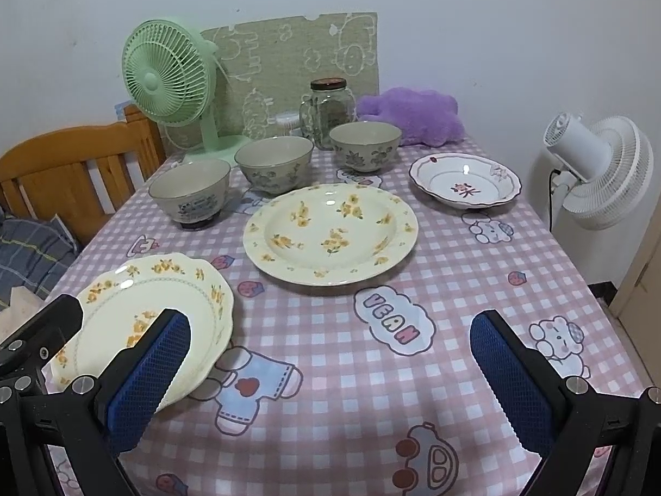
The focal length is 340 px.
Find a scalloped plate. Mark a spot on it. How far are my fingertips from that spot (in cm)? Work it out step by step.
Where the fingertips would meet: at (332, 309), depth ≈ 12.9 cm
Scalloped plate: at (340, 233), depth ≈ 42.7 cm
Ahead = object depth − fingertip depth = 42.7 − 12.9 = 29.8 cm
Right of the fingertips ≈ 1.2 cm
Down from the fingertips ≈ -1.6 cm
Straight-line distance = √(ahead² + right² + down²) = √(29.8² + 1.2² + (-1.6)²) = 29.9 cm
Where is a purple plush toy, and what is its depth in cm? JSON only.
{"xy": [425, 115], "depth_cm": 64.3}
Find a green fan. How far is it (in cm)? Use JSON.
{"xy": [168, 63], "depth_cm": 47.5}
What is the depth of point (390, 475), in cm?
18.2
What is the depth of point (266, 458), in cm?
20.0
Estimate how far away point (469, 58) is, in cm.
66.1
